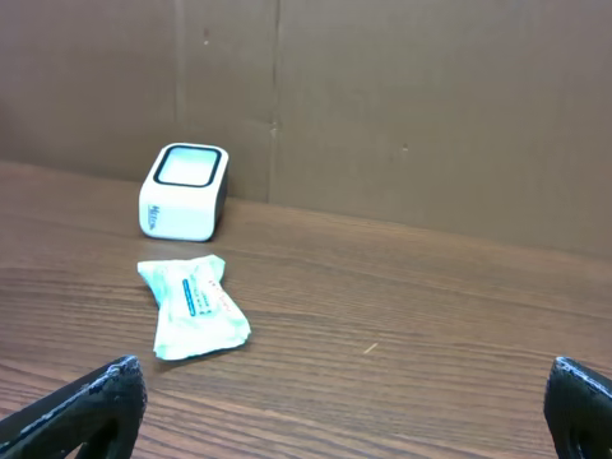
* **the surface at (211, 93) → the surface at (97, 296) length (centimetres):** 33.1
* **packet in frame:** Yes
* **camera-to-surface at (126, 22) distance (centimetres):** 59.3
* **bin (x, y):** No bin visible
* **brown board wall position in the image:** (449, 103)
